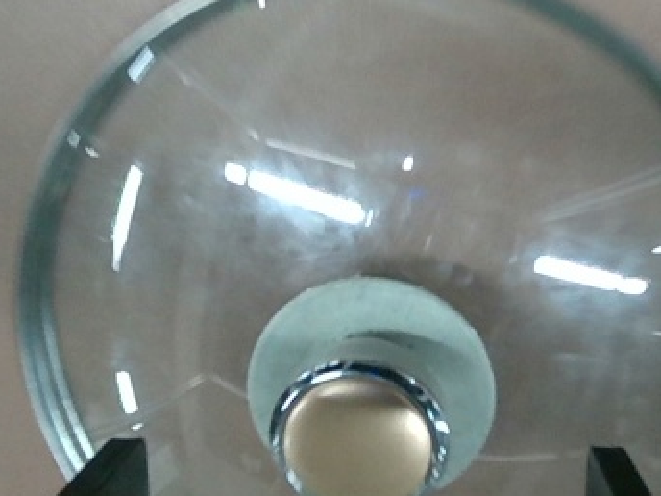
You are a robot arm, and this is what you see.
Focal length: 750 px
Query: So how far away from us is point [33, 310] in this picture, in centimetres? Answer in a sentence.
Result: The distance between the lens and point [33, 310] is 26.6 centimetres.
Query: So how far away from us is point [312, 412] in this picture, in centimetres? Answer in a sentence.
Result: The distance between the lens and point [312, 412] is 18.6 centimetres.
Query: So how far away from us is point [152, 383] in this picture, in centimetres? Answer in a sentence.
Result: The distance between the lens and point [152, 383] is 26.9 centimetres.
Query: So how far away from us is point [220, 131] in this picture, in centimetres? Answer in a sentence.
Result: The distance between the lens and point [220, 131] is 23.9 centimetres.
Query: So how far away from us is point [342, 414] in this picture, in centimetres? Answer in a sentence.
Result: The distance between the lens and point [342, 414] is 18.4 centimetres.
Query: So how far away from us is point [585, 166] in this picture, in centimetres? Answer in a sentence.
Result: The distance between the lens and point [585, 166] is 22.1 centimetres.
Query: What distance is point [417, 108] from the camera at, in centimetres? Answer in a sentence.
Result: Point [417, 108] appears at a camera distance of 22.6 centimetres.
